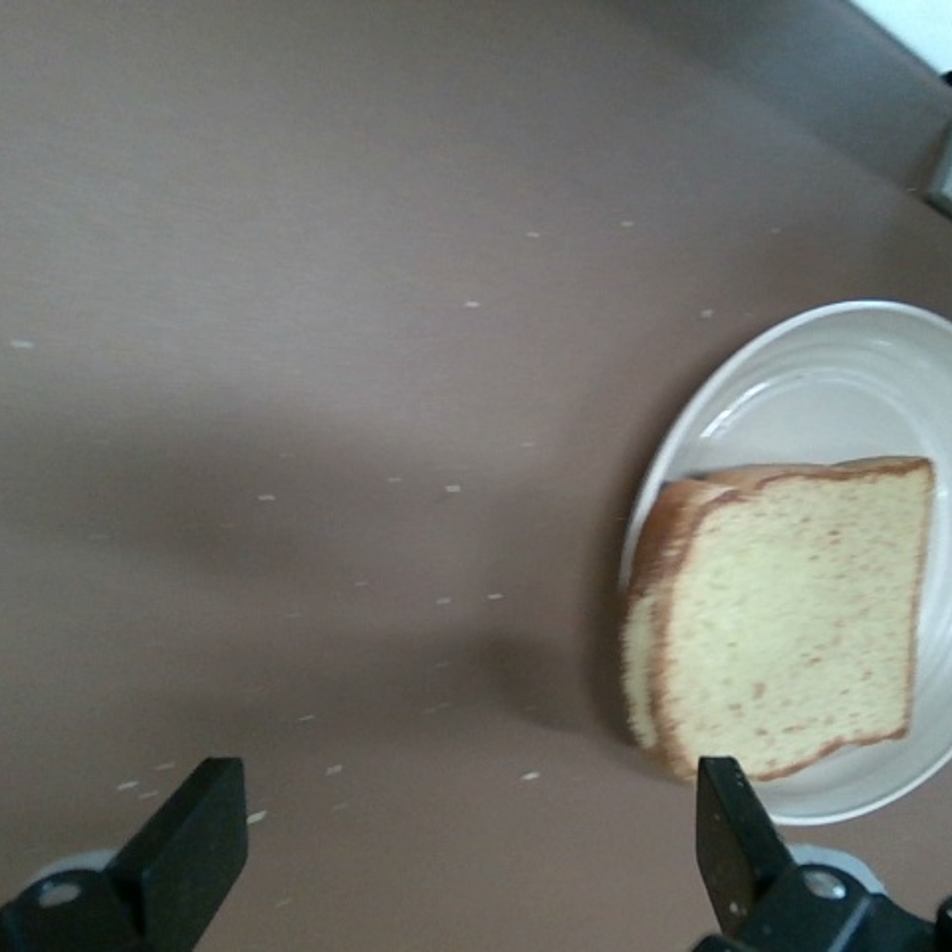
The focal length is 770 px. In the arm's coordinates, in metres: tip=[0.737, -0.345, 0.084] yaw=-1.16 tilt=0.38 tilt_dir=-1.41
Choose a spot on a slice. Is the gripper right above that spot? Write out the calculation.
Slice: pixel (768, 639)
Going straight down, the gripper lands at: (384, 625)
Gap right in the picture ≈ 0.119 m
Gap up in the picture ≈ -0.008 m
Picture right, in the arm's axes = (cos(yaw), sin(yaw)) = (cos(-1.16), sin(-1.16)) = (0.399, -0.917)
Picture up, in the arm's axes = (-sin(yaw), cos(yaw)) = (0.917, 0.399)
Move = gap right × picture right + gap up × picture up = 0.119 × (0.399, -0.917) + (-0.008) × (0.917, 0.399) = (0.040, -0.112) m
New position = tip + move = (0.737, -0.345) + (0.040, -0.112) = (0.777, -0.457) m
Distance to move = √(0.040² + (-0.112)²) = 0.119 m
Lined up (within 0.02 m)? 0.119 ≥ 0.02, so no
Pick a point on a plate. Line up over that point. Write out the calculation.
Plate: pixel (857, 377)
Going straight down, the gripper lands at: (384, 625)
Gap right in the picture ≈ 0.188 m
Gap up in the picture ≈ 0.075 m
Picture right, in the arm's axes = (cos(yaw), sin(yaw)) = (cos(-1.16), sin(-1.16)) = (0.399, -0.917)
Picture up, in the arm's axes = (-sin(yaw), cos(yaw)) = (0.917, 0.399)
Move = gap right × picture right + gap up × picture up = 0.188 × (0.399, -0.917) + 0.075 × (0.917, 0.399) = (0.144, -0.142) m
New position = tip + move = (0.737, -0.345) + (0.144, -0.142) = (0.881, -0.487) m
Distance to move = √(0.144² + (-0.142)²) = 0.202 m
Lined up before moving (within 0.02 m)? 0.202 ≥ 0.02, so no
